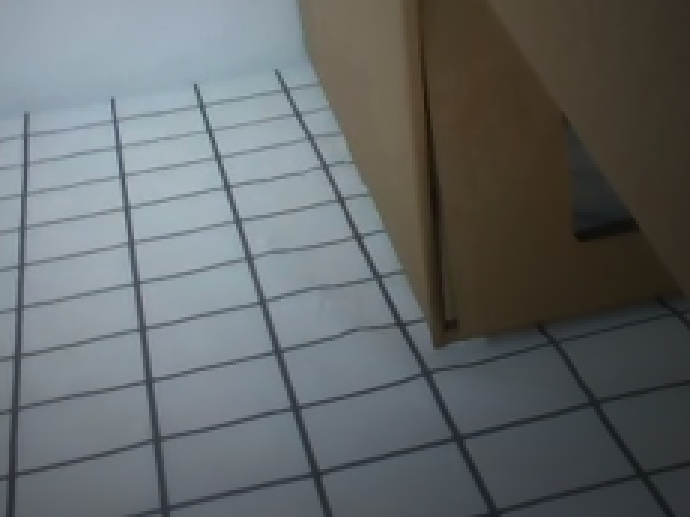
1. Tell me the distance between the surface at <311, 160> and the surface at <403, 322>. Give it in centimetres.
About 16.0 centimeters
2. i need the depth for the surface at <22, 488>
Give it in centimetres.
About 42.0 centimeters
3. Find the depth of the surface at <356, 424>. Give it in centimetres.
About 42.2 centimeters
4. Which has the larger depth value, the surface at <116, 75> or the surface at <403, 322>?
The surface at <116, 75>
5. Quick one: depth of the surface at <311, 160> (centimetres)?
About 61.3 centimeters
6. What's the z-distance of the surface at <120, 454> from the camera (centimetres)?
About 42.8 centimeters
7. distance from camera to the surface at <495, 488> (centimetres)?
About 38.4 centimeters
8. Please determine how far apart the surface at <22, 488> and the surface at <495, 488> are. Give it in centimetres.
About 15.0 centimeters
